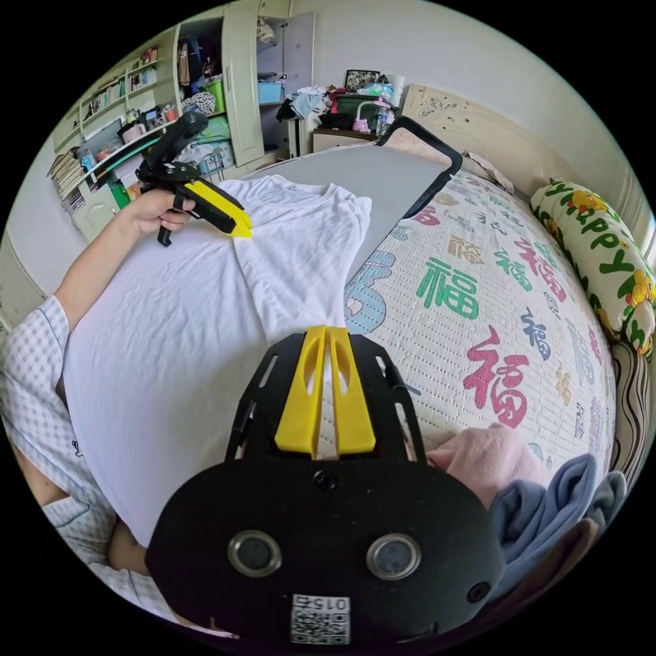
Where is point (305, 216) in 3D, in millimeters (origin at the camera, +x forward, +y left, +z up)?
(322, 43, 219)

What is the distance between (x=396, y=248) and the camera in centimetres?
29.7

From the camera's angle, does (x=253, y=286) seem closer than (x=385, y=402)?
No

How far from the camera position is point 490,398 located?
6.97 inches

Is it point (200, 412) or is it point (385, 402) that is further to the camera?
point (200, 412)

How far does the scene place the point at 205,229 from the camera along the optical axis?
30.9 cm

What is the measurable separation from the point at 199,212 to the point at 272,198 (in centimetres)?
20.5

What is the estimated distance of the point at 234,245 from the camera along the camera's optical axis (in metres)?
0.28

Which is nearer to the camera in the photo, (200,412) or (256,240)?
(200,412)

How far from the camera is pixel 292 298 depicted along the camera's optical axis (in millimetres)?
233

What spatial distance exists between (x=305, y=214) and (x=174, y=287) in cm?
26.1

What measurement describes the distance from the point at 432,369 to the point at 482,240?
392mm

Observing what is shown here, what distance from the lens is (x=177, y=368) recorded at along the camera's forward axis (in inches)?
6.99

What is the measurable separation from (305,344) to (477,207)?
31.53 inches

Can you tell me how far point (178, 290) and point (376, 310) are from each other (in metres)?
0.28

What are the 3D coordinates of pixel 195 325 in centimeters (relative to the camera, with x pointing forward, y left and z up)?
(20.4, 16.3, 1.0)

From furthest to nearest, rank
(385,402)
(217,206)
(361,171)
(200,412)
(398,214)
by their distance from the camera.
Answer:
(361,171), (398,214), (217,206), (200,412), (385,402)

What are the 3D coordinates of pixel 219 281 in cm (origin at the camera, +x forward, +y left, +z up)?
(23.8, 15.3, 7.3)

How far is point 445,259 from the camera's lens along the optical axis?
11.48 inches

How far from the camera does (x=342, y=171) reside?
1.605ft

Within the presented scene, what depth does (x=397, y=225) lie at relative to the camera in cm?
33.4

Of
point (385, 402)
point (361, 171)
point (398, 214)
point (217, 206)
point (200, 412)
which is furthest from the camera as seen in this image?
point (361, 171)

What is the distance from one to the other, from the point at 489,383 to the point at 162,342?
1.355 feet
